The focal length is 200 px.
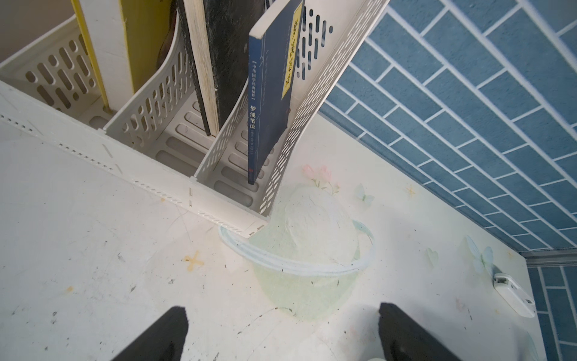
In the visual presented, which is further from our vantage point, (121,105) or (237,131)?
(237,131)

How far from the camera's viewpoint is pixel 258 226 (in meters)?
0.225

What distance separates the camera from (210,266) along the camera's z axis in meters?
0.252

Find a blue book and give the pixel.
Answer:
(272,103)

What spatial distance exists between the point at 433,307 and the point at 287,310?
1.013 feet

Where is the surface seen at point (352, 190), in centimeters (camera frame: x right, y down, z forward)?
(13.7, -0.3, 39.2)

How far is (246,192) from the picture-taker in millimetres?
298

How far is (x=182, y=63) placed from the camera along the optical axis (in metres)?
0.243

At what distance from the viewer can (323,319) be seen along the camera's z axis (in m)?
0.290

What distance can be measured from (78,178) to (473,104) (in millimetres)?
575

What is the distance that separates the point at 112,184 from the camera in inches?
9.37

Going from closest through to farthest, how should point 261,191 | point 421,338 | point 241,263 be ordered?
point 421,338 → point 241,263 → point 261,191

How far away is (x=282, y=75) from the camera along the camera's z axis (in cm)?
22.7

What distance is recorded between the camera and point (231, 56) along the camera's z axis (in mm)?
228

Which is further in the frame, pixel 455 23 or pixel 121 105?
pixel 455 23

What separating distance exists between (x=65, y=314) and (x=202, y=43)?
27.3 centimetres

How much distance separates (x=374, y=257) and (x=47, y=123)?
45.1cm

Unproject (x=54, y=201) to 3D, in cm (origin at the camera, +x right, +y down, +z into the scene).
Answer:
(-23.9, 0.7, 21.2)
